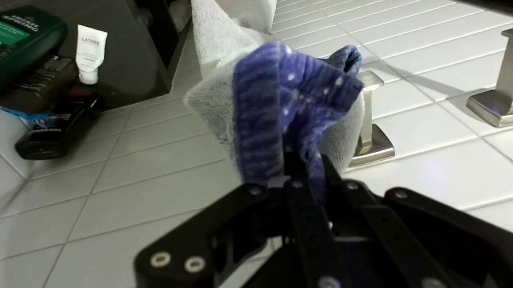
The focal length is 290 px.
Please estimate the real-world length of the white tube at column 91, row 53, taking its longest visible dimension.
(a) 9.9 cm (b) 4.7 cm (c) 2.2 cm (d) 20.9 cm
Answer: (a)
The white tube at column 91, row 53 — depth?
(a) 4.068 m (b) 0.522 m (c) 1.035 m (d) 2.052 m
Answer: (b)
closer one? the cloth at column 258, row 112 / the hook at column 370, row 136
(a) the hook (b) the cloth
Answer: (b)
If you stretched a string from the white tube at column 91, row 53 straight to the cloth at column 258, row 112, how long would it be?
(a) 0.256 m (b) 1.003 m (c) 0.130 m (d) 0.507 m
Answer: (d)
